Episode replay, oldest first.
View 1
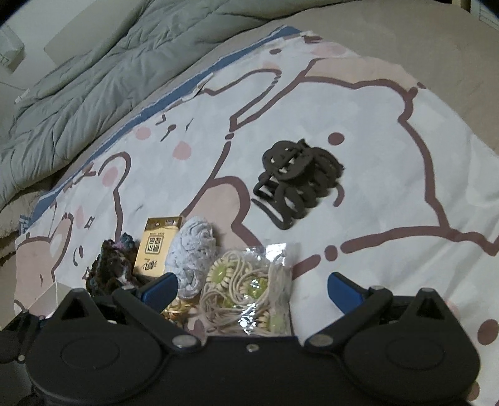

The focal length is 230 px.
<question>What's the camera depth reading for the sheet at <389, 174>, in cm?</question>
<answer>20.4</answer>
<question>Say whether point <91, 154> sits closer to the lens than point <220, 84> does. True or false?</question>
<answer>False.</answer>
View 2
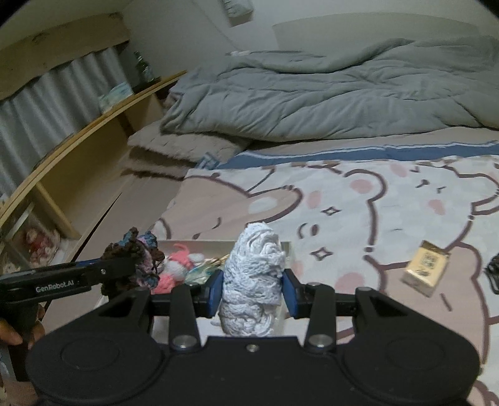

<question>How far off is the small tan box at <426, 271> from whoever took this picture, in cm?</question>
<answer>25.1</answer>
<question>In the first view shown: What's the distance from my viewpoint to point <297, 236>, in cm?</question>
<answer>21.5</answer>
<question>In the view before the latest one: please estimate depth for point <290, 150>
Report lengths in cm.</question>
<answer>20.7</answer>
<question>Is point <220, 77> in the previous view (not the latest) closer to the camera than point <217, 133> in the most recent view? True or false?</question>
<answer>True.</answer>
